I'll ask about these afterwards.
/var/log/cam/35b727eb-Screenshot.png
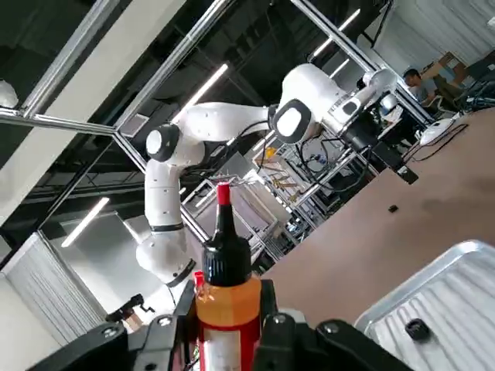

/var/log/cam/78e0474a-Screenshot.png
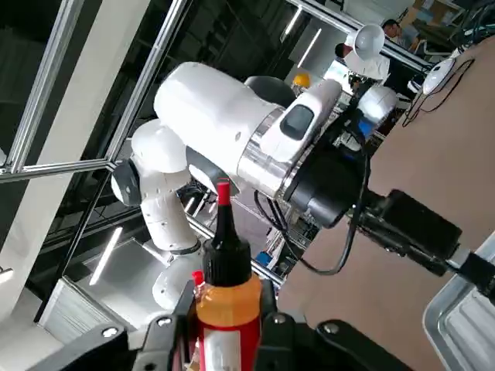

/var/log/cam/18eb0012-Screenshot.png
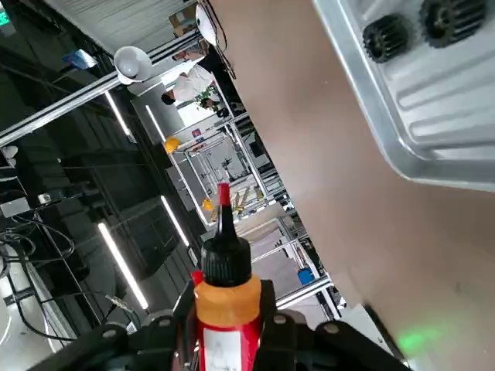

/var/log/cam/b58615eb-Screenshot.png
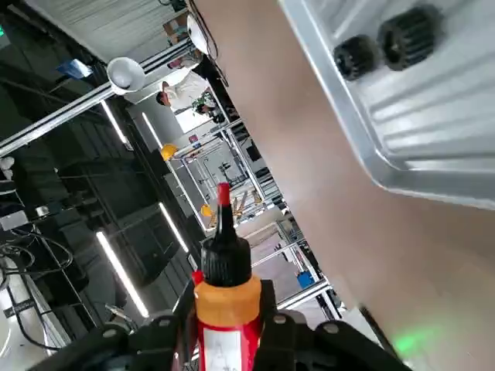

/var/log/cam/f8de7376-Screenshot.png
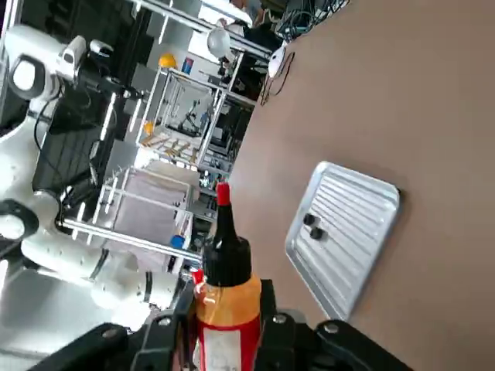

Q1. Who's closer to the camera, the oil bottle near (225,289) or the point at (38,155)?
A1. the oil bottle near (225,289)

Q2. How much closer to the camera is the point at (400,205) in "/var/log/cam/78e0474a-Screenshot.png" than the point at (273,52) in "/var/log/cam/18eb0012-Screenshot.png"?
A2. 0.18m

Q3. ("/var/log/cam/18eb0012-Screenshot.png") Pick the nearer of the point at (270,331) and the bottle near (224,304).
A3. the point at (270,331)

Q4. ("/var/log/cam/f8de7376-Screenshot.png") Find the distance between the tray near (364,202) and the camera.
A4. 0.42m

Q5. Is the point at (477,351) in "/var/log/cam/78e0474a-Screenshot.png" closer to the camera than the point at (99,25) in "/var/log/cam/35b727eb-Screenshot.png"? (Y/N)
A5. Y

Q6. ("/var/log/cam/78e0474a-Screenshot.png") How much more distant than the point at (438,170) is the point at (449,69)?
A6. 0.35m

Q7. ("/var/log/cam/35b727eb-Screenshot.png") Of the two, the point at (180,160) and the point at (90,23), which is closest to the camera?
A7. the point at (180,160)

